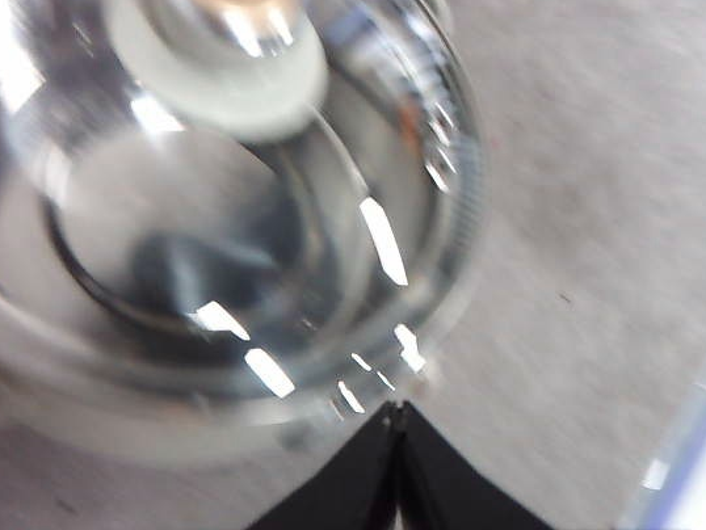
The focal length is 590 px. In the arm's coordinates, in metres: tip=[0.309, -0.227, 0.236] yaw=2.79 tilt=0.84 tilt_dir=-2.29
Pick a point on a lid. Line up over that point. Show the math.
Lid: pixel (217, 209)
Where the gripper would land: (242, 516)
Error right in the picture ≈ -0.035 m
Error up in the picture ≈ 0.156 m
Picture right, in the arm's axes = (cos(yaw), sin(yaw)) = (cos(2.79), sin(2.79)) = (-0.939, 0.344)
Picture up, in the arm's axes = (-sin(yaw), cos(yaw)) = (-0.344, -0.939)
Move = error right × picture right + error up × picture up = -0.035 × (-0.939, 0.344) + 0.156 × (-0.344, -0.939) = (-0.021, -0.159) m
Goal = tip + move = (0.309, -0.227) + (-0.021, -0.159) = (0.288, -0.386) m
Length of the move = √((-0.021)² + (-0.159)²) = 0.160 m
Lined up before moving (within 0.02 m)? 0.160 ≥ 0.02, so no
